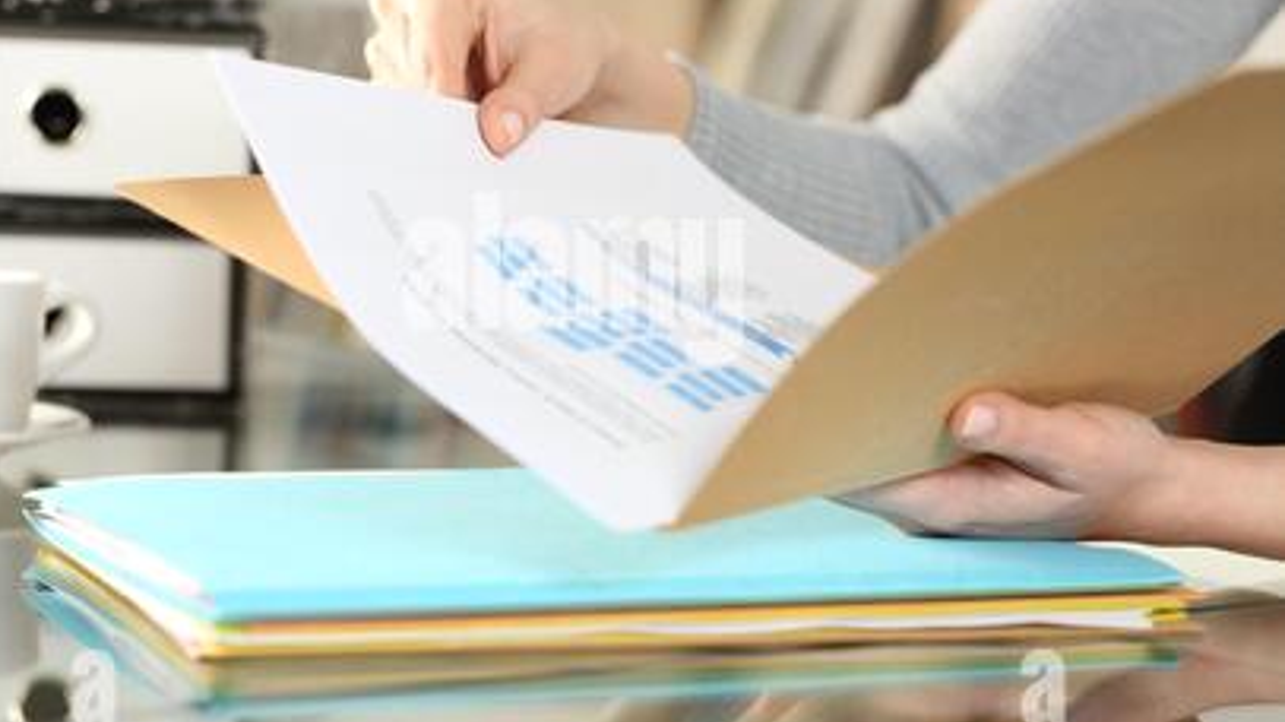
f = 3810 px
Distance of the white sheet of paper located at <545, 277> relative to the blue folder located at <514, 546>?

9.3 centimetres

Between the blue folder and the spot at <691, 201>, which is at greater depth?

the spot at <691, 201>

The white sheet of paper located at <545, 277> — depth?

117.8 centimetres

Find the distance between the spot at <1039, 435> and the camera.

113.8 centimetres

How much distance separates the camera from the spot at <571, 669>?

105.4 centimetres

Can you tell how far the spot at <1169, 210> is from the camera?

109.3 centimetres

